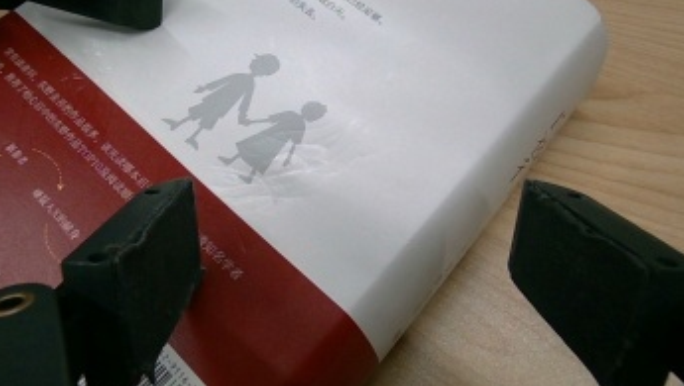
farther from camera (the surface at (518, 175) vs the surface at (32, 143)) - The surface at (518, 175)
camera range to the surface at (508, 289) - 14 cm
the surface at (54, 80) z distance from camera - 12 cm
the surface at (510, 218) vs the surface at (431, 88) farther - The surface at (510, 218)
